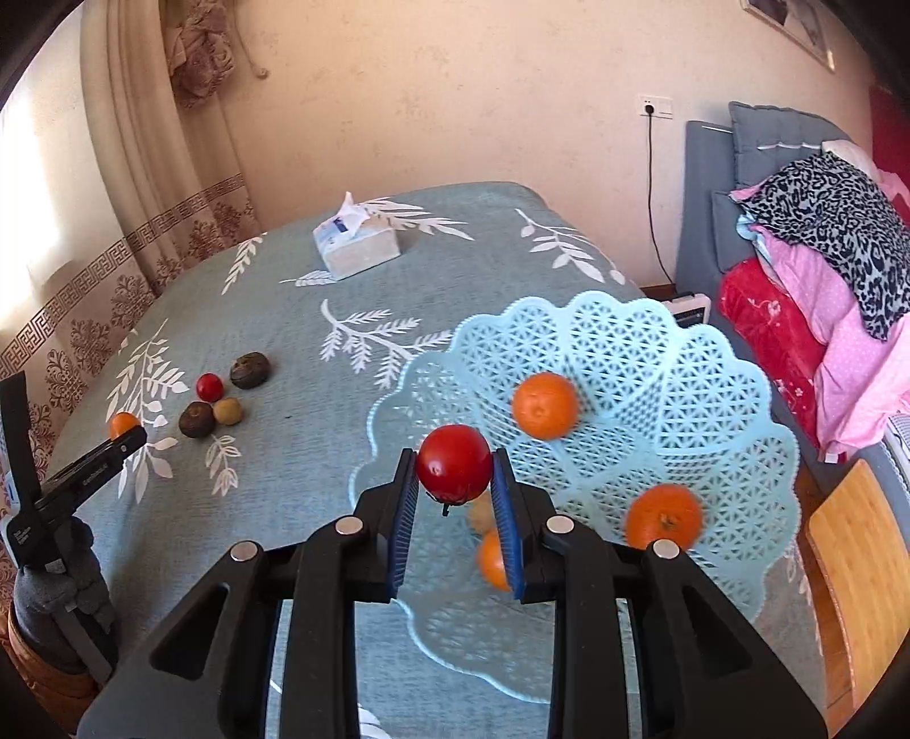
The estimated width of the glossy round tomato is 0.025 meters.
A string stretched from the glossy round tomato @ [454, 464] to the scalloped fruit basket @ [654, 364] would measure 0.153 meters.
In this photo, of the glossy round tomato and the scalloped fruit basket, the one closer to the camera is the glossy round tomato.
